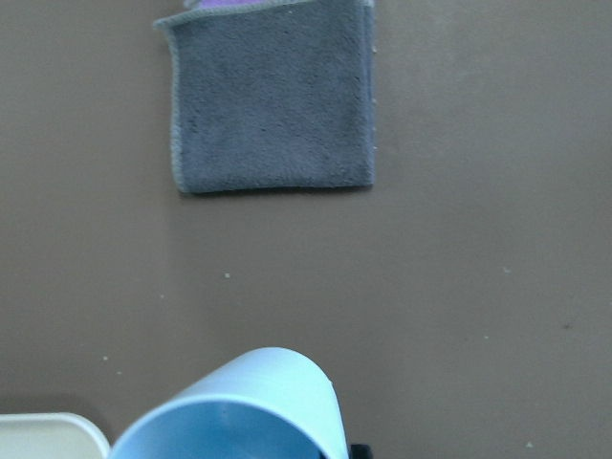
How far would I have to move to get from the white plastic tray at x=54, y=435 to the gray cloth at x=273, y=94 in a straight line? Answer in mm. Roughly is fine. 257
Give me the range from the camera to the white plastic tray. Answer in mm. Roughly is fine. 281
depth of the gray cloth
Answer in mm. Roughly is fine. 274
